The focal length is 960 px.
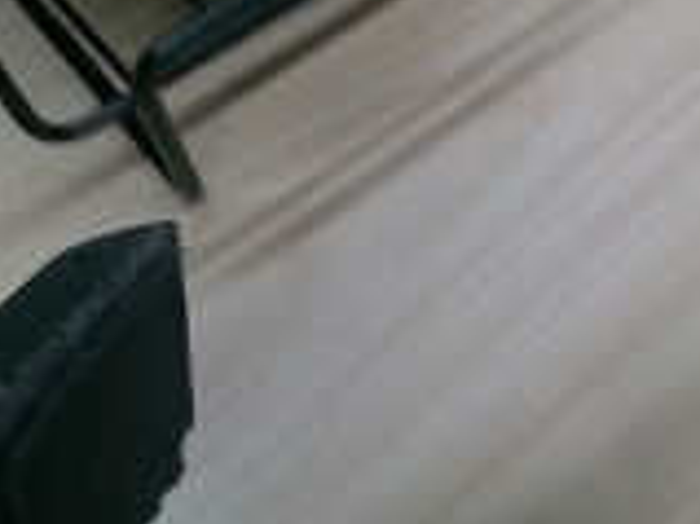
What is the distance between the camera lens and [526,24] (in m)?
0.203

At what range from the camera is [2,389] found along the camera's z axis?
2.78 inches

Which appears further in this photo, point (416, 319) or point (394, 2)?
point (394, 2)

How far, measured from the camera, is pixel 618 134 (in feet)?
0.619

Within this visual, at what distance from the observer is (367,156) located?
0.626 ft

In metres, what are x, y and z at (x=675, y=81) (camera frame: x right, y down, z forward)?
(0.069, -0.038, 0.193)

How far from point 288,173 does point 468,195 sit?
0.036m

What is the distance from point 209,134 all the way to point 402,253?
0.048 metres

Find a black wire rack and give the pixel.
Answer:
[85, 90]

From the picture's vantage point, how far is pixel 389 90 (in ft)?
0.649

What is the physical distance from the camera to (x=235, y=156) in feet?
0.635

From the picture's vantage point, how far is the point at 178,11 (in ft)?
0.695

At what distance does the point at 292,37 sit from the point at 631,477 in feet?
0.374

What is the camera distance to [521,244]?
0.179m

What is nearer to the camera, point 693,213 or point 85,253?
point 85,253

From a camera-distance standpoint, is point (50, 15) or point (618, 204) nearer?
point (618, 204)

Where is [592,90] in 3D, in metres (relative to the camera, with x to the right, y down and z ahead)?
(0.051, -0.036, 0.194)

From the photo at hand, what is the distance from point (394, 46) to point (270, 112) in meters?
0.030
